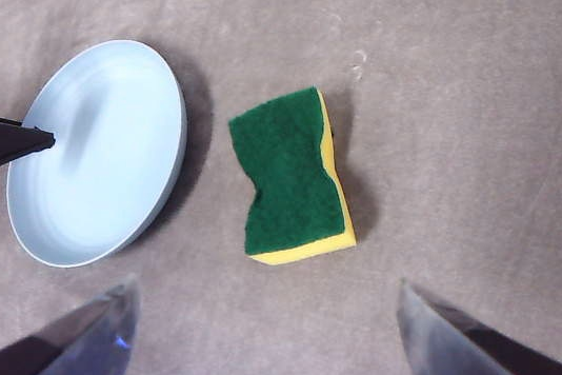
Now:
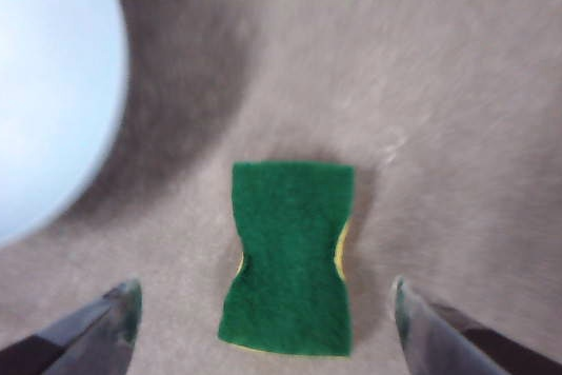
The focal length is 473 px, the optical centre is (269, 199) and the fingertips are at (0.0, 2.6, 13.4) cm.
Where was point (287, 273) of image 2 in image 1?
[282, 185]
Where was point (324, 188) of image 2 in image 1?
[297, 111]
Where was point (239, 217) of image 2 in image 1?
[242, 160]
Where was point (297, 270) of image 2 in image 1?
[288, 179]
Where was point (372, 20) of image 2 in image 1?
out of view
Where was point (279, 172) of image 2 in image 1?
[260, 112]
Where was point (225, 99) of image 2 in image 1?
[225, 85]
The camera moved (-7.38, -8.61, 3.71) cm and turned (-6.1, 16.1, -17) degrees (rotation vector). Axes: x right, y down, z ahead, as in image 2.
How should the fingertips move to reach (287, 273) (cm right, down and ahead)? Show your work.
Same point in image 1: (282, 185)
Lens distortion: small
Corrected for the turn = (282, 185) rotated by (6.1, -16.1, 17) degrees = (159, 118)
Parallax in y = 118 - 273 = -155 px
Pixels from centre = 118 - 199 = -81 px
Depth = (focal length · move down - pixels from centre · move ahead) / parallax = (473 · (-8.61) - (-81) · 3.71) / (-155) = (-4072.53 - (-300.51)) / (-155) = -3772.02 / (-155) = 24.3 cm
Right of the camera = (x - centre x) · depth / focal length = (287 - 269) · 24.3 / 473 = 0.9 cm
Down from the camera = (y - centre y) · depth / focal length = (273 - 199) · 24.3 / 473 = 3.8 cm
From the fingertips = (right, down, depth) - fingertips = (0.9, 3.8, 24.3) - (0.0, 2.6, 13.4) = (0.9, 1.2, 10.9) cm
Is that point where the fingertips would close? no
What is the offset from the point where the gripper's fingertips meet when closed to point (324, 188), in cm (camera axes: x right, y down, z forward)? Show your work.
Same point in image 1: (297, 111)
Lens distortion: small
Corrected for the turn = (297, 111) rotated by (6.1, -16.1, 17) degrees = (197, 49)
Parallax in y = 49 - 188 = -139 px
Pixels from centre = 49 - 199 = -150 px
Depth = (focal length · move down - pixels from centre · move ahead) / parallax = (473 · (-8.61) - (-150) · 3.71) / (-139) = (-4072.53 - (-556.5)) / (-139) = -3516.03 / (-139) = 25.3 cm
Right of the camera = (x - centre x) · depth / focal length = (324 - 269) · 25.3 / 473 = 2.9 cm
Down from the camera = (y - centre y) · depth / focal length = (188 - 199) · 25.3 / 473 = -0.6 cm
From the fingertips = (right, down, depth) - fingertips = (2.9, -0.6, 25.3) - (0.0, 2.6, 13.4) = (2.9, -3.2, 11.9) cm
Is that point where the fingertips would close? no
